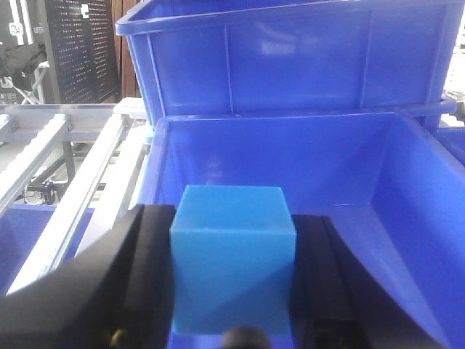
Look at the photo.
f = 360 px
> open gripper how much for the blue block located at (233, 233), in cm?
3.3cm wide.
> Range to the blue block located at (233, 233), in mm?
The camera is 97mm from the blue block located at (233, 233).
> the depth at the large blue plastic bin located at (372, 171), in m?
Around 0.553m.
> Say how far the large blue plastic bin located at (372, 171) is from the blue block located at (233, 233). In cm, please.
Around 50.9cm, point to point.
